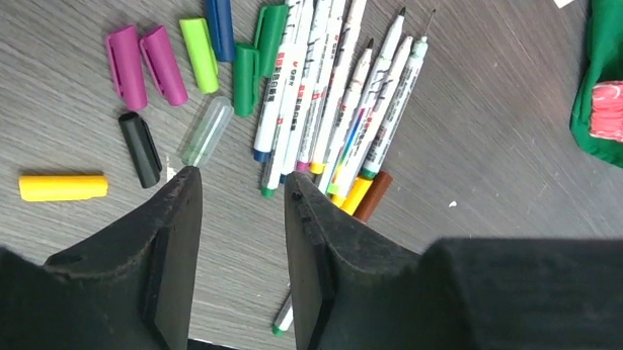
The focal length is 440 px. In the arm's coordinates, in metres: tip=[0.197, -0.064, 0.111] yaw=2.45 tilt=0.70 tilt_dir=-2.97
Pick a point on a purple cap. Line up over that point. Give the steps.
Purple cap: pixel (157, 51)
Spot straight below the gripper: (151, 100)
Error right in the image ≈ 0.002 m
Error up in the image ≈ 0.029 m
Image right, in the arm's axes = (cos(yaw), sin(yaw)) = (cos(2.45), sin(2.45)) = (-0.770, 0.638)
Image up, in the arm's axes = (-sin(yaw), cos(yaw)) = (-0.638, -0.770)
Move = error right * image right + error up * image up = 0.002 * (-0.770, 0.638) + 0.029 * (-0.638, -0.770) = (-0.020, -0.021) m
Target = tip + move = (0.197, -0.064) + (-0.020, -0.021) = (0.177, -0.085) m
Distance to move = sqrt((-0.020)^2 + (-0.021)^2) = 0.029 m
Lined up already (within 0.02 m)? 0.029 >= 0.02, so no
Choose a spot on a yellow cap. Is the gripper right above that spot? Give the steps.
Yellow cap: pixel (41, 188)
Spot straight below the gripper: (151, 100)
Error right in the image ≈ -0.060 m
Error up in the image ≈ -0.033 m
Image right, in the arm's axes = (cos(yaw), sin(yaw)) = (cos(2.45), sin(2.45)) = (-0.770, 0.638)
Image up, in the arm's axes = (-sin(yaw), cos(yaw)) = (-0.638, -0.770)
Move = error right * image right + error up * image up = -0.060 * (-0.770, 0.638) + (-0.033) * (-0.638, -0.770) = (0.067, -0.013) m
Target = tip + move = (0.197, -0.064) + (0.067, -0.013) = (0.264, -0.077) m
Distance to move = sqrt(0.067^2 + (-0.013)^2) = 0.068 m
Lined up (within 0.02 m)? 0.068 >= 0.02, so no
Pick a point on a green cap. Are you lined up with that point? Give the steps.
Green cap: pixel (274, 11)
Spot straight below the gripper: (151, 100)
Error right in the image ≈ 0.068 m
Error up in the image ≈ 0.043 m
Image right, in the arm's axes = (cos(yaw), sin(yaw)) = (cos(2.45), sin(2.45)) = (-0.770, 0.638)
Image up, in the arm's axes = (-sin(yaw), cos(yaw)) = (-0.638, -0.770)
Move = error right * image right + error up * image up = 0.068 * (-0.770, 0.638) + 0.043 * (-0.638, -0.770) = (-0.080, 0.010) m
Target = tip + move = (0.197, -0.064) + (-0.080, 0.010) = (0.117, -0.054) m
Distance to move = sqrt((-0.080)^2 + 0.010^2) = 0.081 m
Lined up (within 0.02 m)? 0.081 >= 0.02, so no
